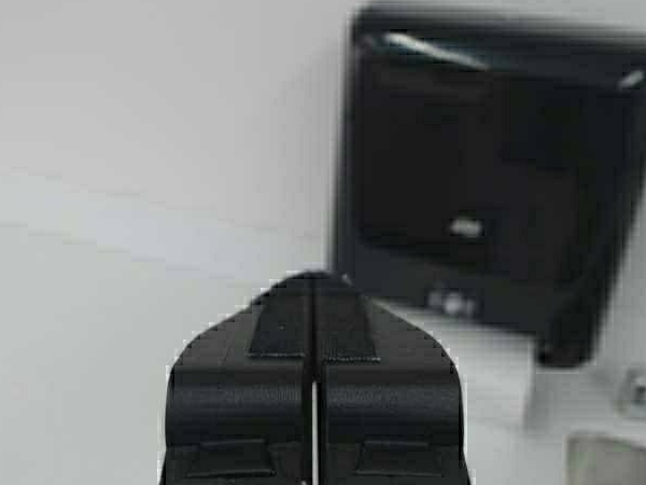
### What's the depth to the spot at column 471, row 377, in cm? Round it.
71 cm.

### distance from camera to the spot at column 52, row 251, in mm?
1034 mm.

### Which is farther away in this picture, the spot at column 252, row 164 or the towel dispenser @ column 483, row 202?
The spot at column 252, row 164.

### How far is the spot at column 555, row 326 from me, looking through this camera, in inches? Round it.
28 in.

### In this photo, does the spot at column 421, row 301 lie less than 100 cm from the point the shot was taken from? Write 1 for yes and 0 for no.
1

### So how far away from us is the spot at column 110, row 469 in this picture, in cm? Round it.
67 cm.

